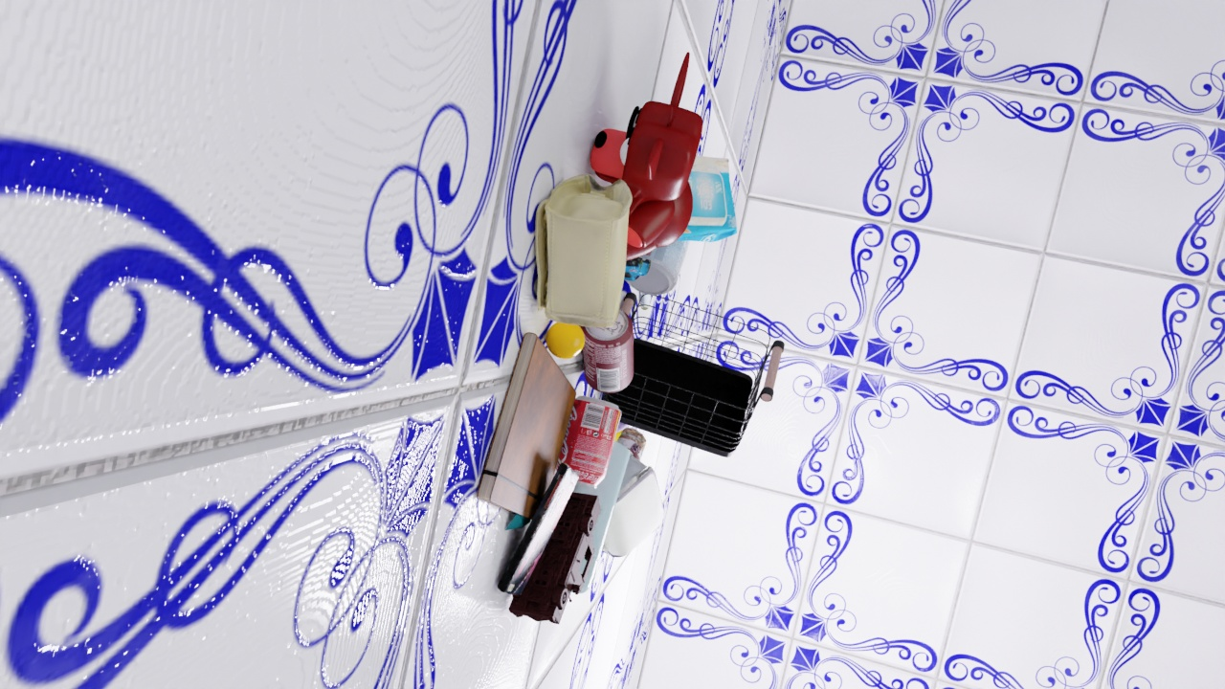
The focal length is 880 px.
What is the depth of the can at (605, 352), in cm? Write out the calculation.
Endpoints: (619, 310), (619, 392)
Physical size: about 10.1 cm
Apparent size = 392 - 310 = 82 px
Depth = focal length * physical size / apparent size = 880 * 10.1 / 82 = 108.4 cm
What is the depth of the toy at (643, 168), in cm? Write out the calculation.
Endpoints: (687, 54), (629, 258)
Physical size: about 22.4 cm
Apparent size = sqrt((687 - 629)^2 + (258 - 54)^2) = 212 px
Depth = focal length * physical size / apparent size = 880 * 22.4 / 212 = 93.0 cm
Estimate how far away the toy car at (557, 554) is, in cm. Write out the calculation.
Endpoints: (596, 497), (527, 617)
Physical size: about 16.7 cm
Apparent size = sqrt((596 - 527)^2 + (617 - 497)^2) = 138 px
Depth = focal length * physical size / apparent size = 880 * 16.7 / 138 = 106.5 cm
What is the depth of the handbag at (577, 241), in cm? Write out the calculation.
Endpoints: (587, 174), (574, 325)
Physical size: about 14.5 cm
Apparent size = sqrt((587 - 574)^2 + (325 - 174)^2) = 152 px
Depth = focal length * physical size / apparent size = 880 * 14.5 / 152 = 83.9 cm
